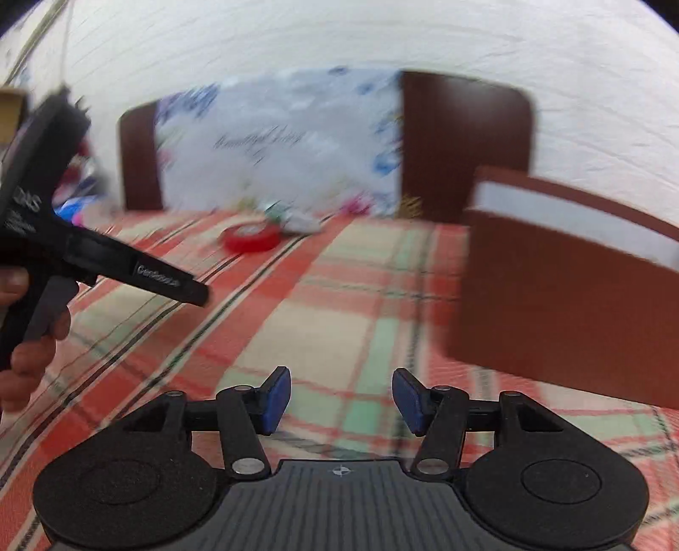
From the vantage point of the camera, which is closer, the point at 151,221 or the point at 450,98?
the point at 450,98

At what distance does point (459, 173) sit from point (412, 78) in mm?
153

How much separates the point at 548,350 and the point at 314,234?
0.949 feet

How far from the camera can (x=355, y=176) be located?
1.417 feet

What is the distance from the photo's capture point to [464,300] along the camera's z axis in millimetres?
160

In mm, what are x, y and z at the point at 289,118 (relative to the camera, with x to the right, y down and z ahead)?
(-84, -270, 412)

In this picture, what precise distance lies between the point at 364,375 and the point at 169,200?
54.6cm

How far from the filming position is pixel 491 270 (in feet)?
0.470

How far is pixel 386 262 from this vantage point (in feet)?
1.005

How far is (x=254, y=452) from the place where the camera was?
2.40 inches

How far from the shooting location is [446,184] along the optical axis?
40.6 cm

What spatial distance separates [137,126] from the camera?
18.42 inches

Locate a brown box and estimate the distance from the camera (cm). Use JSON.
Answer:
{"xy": [564, 305], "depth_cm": 13.3}

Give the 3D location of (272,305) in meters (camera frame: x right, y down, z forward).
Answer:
(-0.056, 0.004, 0.240)

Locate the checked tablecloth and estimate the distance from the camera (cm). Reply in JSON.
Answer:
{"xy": [340, 296], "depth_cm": 25.3}

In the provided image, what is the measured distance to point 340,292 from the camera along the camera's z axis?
25.8 cm

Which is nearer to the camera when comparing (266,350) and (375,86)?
(266,350)

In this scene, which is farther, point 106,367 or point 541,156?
point 541,156

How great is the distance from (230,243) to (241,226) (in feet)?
0.143
